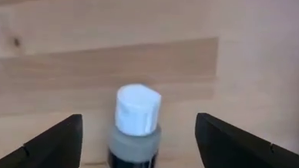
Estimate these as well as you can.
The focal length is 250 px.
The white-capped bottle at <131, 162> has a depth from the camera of 0.157m.
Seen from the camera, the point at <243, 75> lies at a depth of 0.174m.
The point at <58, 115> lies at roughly 0.175m from the camera.
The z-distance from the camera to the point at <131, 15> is 0.147m.
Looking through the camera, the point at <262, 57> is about 0.170m away.
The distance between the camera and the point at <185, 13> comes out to 0.151m.
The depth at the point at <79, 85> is 0.165m.
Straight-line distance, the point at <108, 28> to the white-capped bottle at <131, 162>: 0.084m.
